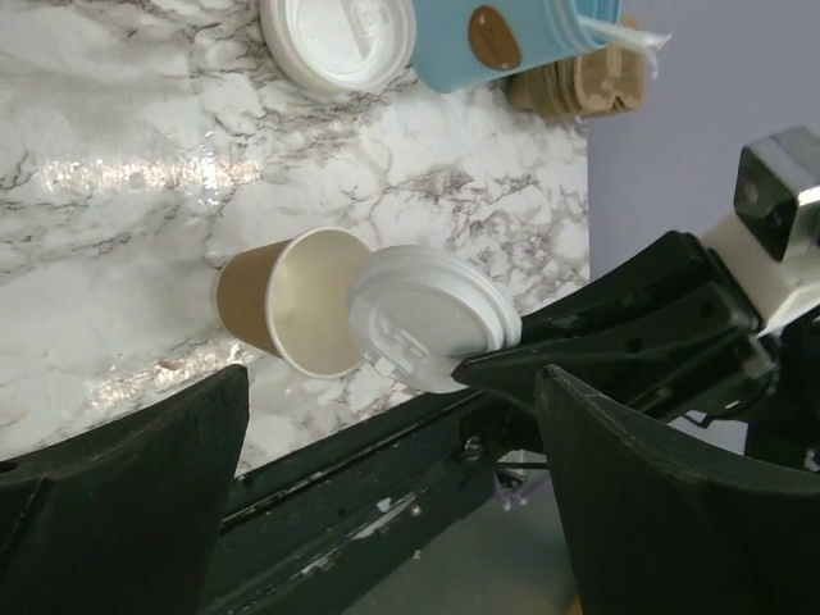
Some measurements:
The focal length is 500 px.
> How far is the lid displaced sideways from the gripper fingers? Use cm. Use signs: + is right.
1
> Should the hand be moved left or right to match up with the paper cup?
left
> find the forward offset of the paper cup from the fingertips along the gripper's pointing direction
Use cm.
10
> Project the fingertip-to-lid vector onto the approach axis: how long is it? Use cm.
7
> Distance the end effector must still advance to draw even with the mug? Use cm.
34
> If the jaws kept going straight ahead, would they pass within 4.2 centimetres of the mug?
no
